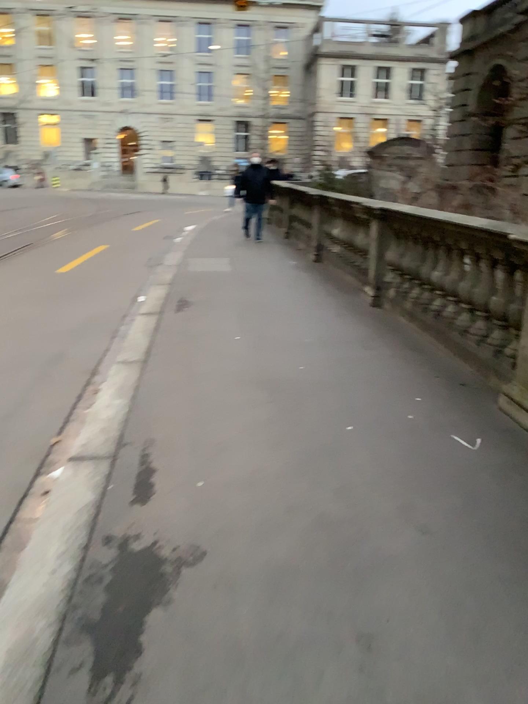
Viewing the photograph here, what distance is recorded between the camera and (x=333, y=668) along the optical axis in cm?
174

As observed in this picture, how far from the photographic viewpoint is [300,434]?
3.27 metres

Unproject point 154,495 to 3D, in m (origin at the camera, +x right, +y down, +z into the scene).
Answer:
(-0.50, 0.69, 2.67)

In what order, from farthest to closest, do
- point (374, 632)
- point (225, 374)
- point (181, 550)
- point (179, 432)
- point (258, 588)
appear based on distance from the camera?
point (225, 374), point (179, 432), point (181, 550), point (258, 588), point (374, 632)

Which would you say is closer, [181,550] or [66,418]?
[181,550]

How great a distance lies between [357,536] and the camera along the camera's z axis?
7.75 ft

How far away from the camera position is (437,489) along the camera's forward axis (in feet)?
8.84

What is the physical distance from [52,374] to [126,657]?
2.94 meters

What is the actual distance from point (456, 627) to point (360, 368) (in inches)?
96.8

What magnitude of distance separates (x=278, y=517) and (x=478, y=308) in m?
2.58

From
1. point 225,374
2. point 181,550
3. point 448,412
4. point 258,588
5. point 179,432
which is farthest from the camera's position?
point 225,374

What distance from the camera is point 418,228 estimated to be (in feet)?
16.1

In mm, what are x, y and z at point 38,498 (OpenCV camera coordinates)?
(-1067, 730, 2764)

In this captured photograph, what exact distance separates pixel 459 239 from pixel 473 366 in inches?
38.4

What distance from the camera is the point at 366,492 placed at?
268cm

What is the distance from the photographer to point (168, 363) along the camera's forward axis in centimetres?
439

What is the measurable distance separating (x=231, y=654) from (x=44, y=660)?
0.57 metres

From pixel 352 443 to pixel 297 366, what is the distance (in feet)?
4.05

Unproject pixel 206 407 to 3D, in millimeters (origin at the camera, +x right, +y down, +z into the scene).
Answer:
(-354, 393, 3637)

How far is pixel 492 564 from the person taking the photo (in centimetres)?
219

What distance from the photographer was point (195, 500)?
2.63m

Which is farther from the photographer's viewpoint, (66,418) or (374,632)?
(66,418)

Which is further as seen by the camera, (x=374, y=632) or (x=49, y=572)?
(x=49, y=572)
